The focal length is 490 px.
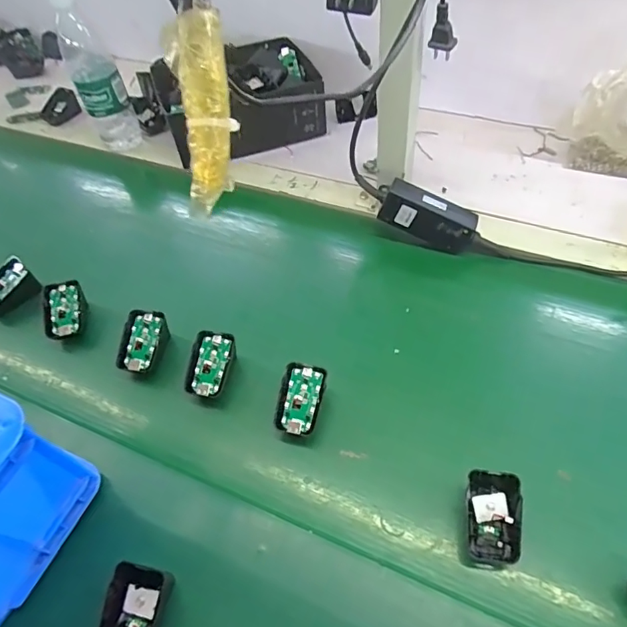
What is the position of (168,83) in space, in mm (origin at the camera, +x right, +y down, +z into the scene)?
(-227, -359, 771)

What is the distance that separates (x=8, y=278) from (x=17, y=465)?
343 mm

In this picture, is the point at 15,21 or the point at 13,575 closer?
the point at 13,575

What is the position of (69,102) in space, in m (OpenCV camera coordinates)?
(-0.446, -0.386, 0.907)

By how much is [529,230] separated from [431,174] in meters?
0.177

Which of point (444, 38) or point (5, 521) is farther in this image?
point (444, 38)

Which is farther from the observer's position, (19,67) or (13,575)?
(19,67)

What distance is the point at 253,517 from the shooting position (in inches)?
17.21

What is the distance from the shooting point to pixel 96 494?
0.455 meters

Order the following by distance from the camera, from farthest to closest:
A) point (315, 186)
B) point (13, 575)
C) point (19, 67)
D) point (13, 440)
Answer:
point (19, 67), point (315, 186), point (13, 575), point (13, 440)

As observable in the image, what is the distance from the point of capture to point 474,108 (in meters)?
0.732

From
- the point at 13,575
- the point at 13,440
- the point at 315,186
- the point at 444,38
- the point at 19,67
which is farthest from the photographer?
the point at 19,67

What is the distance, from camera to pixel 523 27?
0.675 metres

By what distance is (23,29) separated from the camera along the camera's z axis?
43.11 inches

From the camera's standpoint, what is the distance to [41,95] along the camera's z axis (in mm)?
978

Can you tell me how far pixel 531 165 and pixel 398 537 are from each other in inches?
22.26

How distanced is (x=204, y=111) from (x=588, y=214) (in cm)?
61.2

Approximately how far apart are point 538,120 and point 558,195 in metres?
0.136

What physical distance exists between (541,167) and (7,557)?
0.775 metres

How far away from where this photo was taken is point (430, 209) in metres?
0.582

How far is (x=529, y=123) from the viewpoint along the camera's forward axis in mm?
727

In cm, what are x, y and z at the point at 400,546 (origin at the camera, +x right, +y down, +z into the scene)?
(7.5, 20.1, 41.8)

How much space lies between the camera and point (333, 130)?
80.0 centimetres
